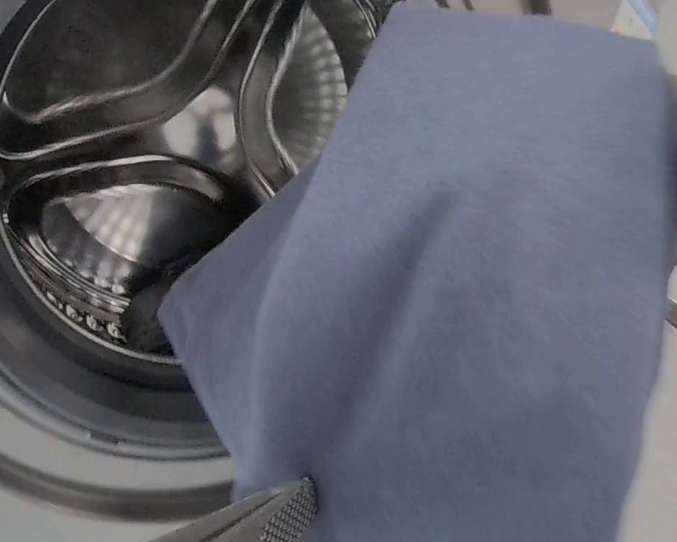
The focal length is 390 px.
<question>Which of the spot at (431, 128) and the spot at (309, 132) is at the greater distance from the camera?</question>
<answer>The spot at (309, 132)</answer>
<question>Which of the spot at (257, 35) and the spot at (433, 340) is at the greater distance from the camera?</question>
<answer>The spot at (257, 35)</answer>
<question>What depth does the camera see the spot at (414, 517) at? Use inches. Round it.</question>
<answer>3 in</answer>
